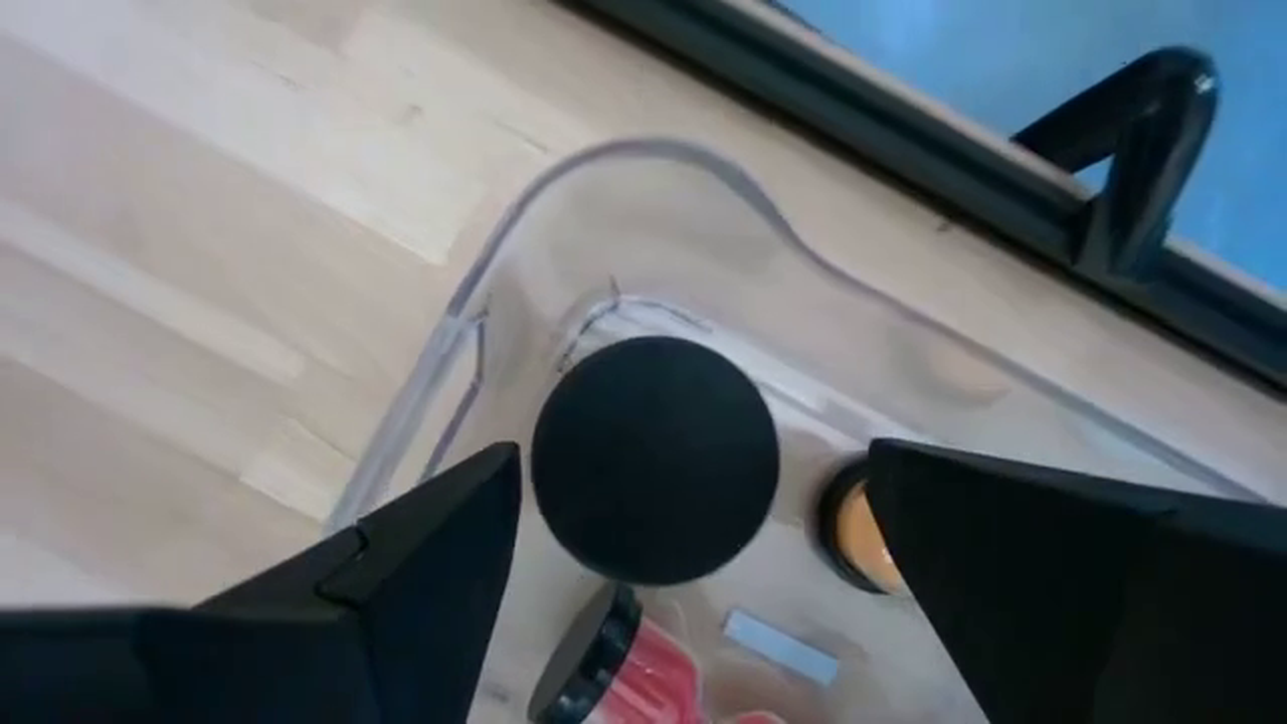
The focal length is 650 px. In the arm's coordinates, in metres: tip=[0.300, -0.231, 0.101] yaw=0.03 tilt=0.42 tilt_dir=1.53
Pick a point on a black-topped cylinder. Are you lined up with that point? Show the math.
Black-topped cylinder: at (654, 457)
Where the gripper would land: (699, 466)
Gap right in the image ≈ -0.008 m
Gap up in the image ≈ 0.001 m
Image right, in the arm's axes = (cos(yaw), sin(yaw)) = (cos(0.03), sin(0.03)) = (1.000, 0.030)
Image up, in the arm's axes = (-sin(yaw), cos(yaw)) = (-0.030, 1.000)
Move = gap right × image right + gap up × image up = -0.008 × (1.000, 0.030) + 0.001 × (-0.030, 1.000) = (-0.008, 0.001) m
Target = tip + move = (0.300, -0.231) + (-0.008, 0.001) = (0.292, -0.230) m
Distance to move = √((-0.008)² + 0.001²) = 0.008 m
Lined up (within 0.02 m)? 0.008 < 0.02, so yes
